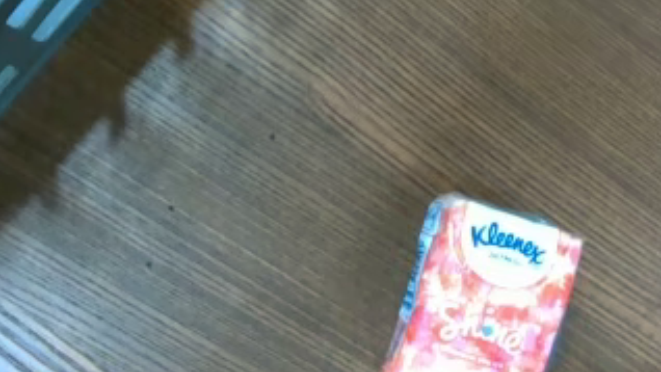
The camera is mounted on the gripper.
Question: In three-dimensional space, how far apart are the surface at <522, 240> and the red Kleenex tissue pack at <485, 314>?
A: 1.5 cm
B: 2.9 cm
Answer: B

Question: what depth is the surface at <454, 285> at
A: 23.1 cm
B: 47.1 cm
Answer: A

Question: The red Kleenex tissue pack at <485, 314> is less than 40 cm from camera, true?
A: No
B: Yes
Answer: B

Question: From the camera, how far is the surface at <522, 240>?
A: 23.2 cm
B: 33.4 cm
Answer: A

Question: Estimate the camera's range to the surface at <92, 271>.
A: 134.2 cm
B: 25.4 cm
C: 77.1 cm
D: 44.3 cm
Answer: B

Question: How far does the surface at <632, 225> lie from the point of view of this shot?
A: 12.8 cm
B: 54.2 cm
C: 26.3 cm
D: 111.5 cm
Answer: C

